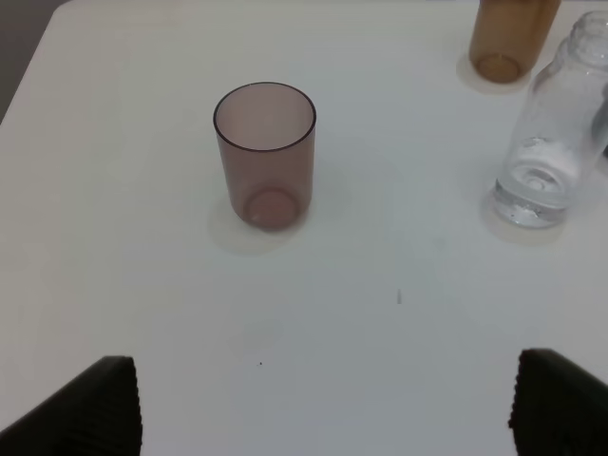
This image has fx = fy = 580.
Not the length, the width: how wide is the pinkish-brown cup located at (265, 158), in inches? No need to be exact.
3 inches.

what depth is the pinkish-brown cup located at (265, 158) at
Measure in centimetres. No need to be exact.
39 centimetres.

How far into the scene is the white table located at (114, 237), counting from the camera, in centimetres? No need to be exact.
46 centimetres.

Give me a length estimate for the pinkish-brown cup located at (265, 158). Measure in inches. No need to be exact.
5 inches.

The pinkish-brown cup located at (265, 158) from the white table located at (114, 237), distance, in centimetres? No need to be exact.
15 centimetres.

